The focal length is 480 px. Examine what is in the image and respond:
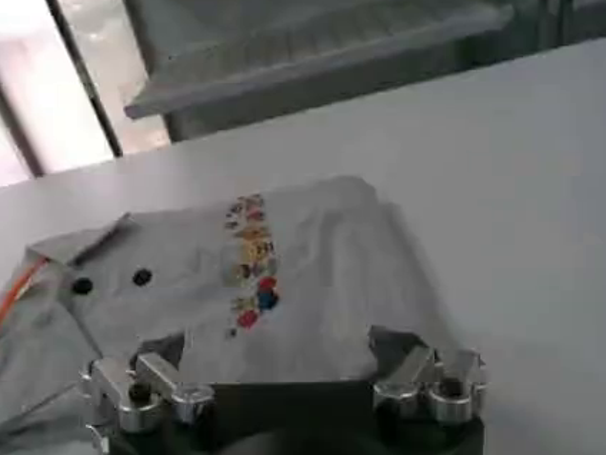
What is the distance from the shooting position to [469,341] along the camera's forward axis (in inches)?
9.78

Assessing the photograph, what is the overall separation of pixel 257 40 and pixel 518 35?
0.666 meters

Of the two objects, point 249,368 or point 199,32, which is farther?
point 199,32

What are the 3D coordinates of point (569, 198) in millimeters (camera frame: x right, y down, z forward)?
(180, -20, 334)

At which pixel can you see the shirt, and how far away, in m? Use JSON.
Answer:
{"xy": [222, 285], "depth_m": 0.306}

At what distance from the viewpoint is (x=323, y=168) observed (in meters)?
0.458

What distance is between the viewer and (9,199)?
58.8 cm

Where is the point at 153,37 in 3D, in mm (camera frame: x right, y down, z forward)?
(-451, -570, 1410)

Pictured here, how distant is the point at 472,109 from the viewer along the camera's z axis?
0.495m

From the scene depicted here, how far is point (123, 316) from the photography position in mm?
304

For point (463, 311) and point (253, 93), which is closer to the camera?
point (463, 311)

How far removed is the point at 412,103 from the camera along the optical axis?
548mm

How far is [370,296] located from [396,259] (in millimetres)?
42

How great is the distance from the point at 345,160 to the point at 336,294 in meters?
0.209

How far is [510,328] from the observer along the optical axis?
0.251 metres

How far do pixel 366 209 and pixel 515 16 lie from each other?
3.134 ft

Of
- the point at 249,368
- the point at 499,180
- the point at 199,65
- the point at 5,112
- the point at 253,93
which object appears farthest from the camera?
the point at 5,112

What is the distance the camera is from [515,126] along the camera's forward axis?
1.452 ft
